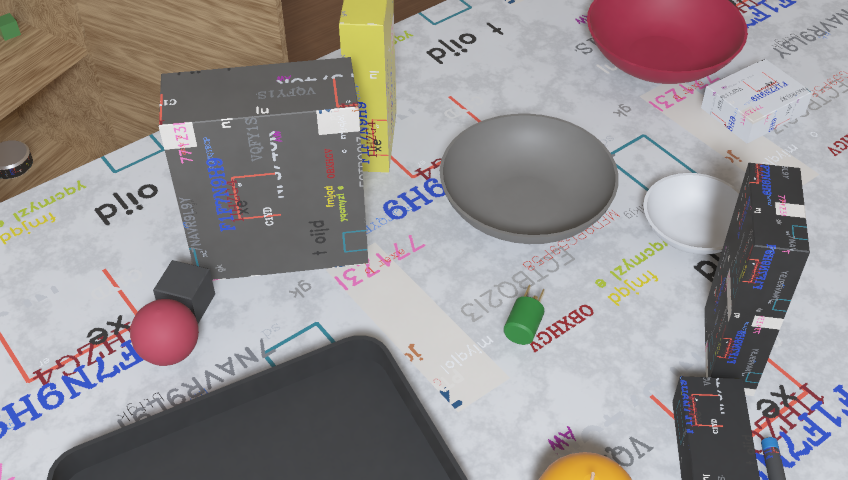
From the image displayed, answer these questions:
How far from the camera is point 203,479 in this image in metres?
0.81

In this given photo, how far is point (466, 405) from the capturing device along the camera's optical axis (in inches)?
33.95

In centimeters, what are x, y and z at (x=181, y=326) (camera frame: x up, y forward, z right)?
(-7.0, 86.0, -19.5)

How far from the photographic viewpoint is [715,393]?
0.82 m

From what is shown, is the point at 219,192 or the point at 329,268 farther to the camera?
the point at 329,268

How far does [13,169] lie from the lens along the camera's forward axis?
6.952ft

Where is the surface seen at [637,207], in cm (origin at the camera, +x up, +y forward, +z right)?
(3.1, 101.3, 20.3)

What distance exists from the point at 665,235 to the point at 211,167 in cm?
40.1

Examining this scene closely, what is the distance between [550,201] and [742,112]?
0.22m

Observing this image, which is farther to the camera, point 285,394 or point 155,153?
point 155,153

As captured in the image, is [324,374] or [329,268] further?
[329,268]

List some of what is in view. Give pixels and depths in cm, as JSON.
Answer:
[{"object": "bowl", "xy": [691, 211], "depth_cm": 100.3}]

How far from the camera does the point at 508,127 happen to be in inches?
41.15

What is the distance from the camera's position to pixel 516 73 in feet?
3.77

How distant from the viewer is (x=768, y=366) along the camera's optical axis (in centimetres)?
88.7

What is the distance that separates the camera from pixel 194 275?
2.986 feet

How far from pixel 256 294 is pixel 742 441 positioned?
42.5cm

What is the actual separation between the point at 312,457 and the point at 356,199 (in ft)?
0.72
